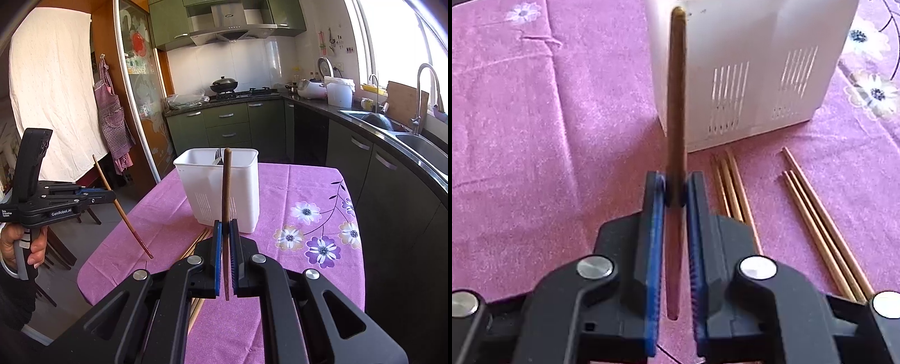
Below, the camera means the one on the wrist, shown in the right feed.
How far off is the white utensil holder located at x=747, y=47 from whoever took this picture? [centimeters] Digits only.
25.0
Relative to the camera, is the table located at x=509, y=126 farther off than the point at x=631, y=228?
Yes
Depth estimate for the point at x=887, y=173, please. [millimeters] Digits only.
327
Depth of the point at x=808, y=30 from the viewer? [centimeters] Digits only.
25.2
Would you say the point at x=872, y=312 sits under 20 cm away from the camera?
Yes
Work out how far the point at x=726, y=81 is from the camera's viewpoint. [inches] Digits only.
10.8
